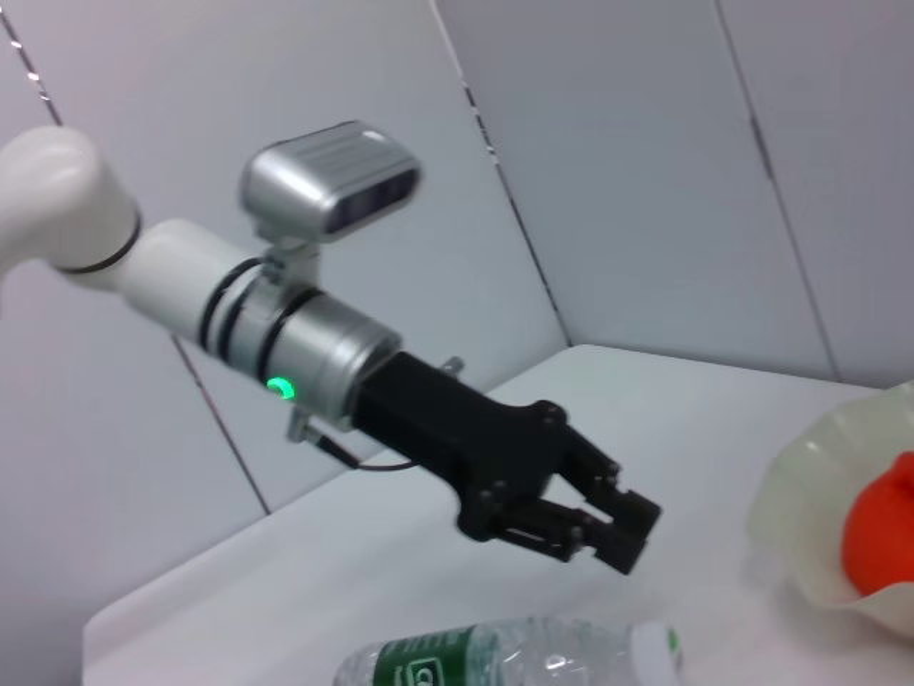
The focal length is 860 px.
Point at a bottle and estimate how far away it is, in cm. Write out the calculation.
Position in the image: (514, 662)
Endpoints: (359, 650), (680, 650)
Apparent size = 680 - 359 = 321 px
Physical size ≈ 17.0 cm
Distance = focal length * physical size / apparent size = 860 * 17.0 / 321 = 45.5 cm
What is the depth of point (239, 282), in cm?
43.0
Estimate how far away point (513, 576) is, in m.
0.594
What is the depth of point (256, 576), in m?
0.768
